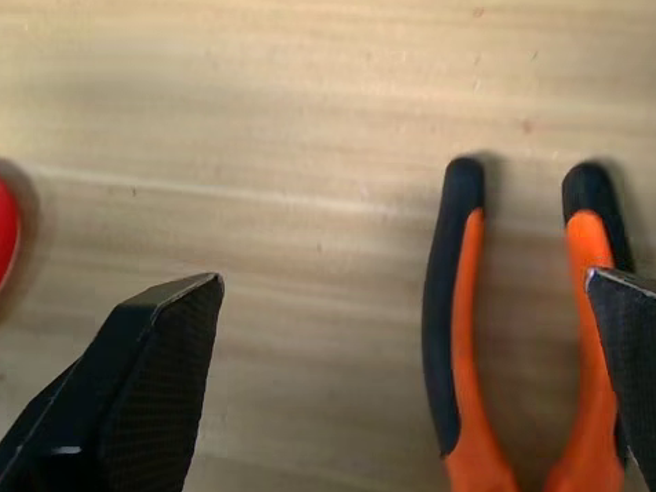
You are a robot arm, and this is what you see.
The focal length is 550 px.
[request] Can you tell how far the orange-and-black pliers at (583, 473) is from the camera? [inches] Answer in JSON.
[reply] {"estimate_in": 4.9}
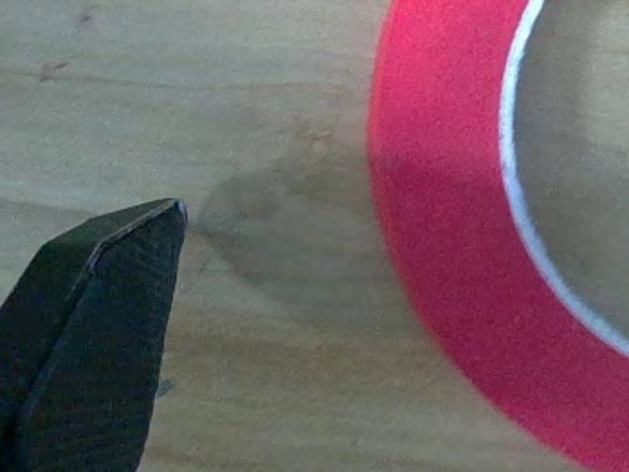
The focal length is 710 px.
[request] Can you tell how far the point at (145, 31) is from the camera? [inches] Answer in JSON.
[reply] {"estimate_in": 4.3}
